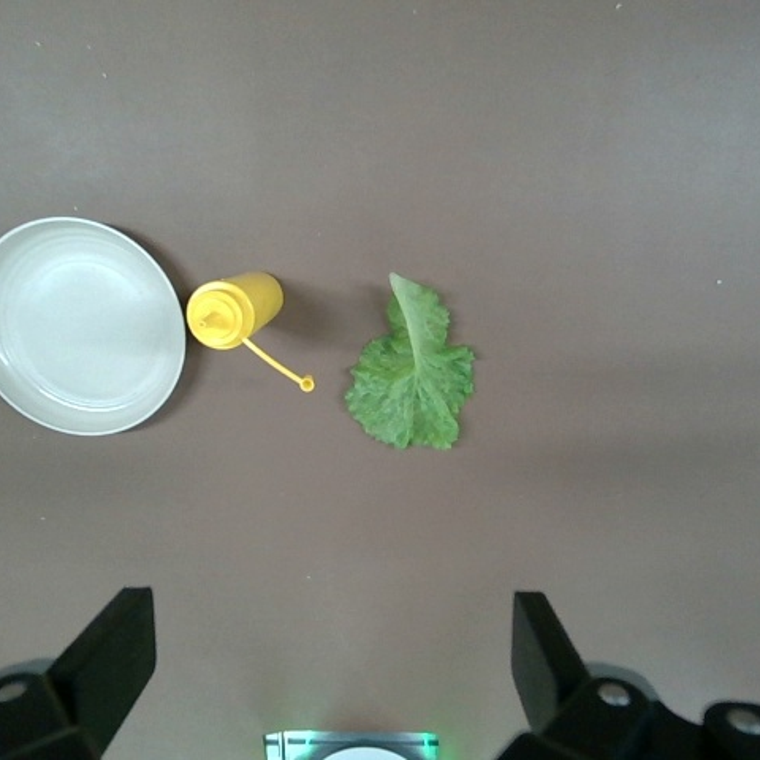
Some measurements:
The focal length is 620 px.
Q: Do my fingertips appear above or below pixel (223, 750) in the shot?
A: above
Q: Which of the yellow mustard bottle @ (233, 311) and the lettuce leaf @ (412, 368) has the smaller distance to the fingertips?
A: the yellow mustard bottle
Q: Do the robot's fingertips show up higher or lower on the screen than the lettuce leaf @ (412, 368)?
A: lower
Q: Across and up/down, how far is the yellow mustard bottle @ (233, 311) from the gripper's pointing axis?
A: left 85 mm, up 78 mm
